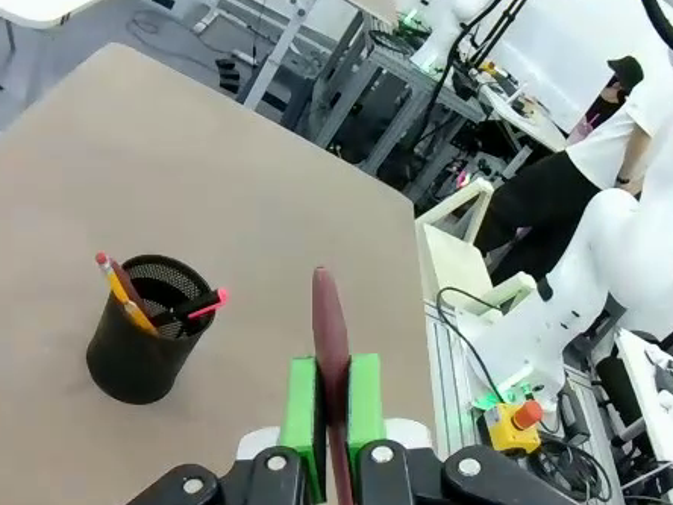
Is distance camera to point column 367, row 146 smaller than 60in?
No
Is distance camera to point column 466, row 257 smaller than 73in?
Yes
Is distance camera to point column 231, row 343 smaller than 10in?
No
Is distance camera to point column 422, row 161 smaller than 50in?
No
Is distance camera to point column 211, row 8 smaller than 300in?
Yes
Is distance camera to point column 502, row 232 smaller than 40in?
No
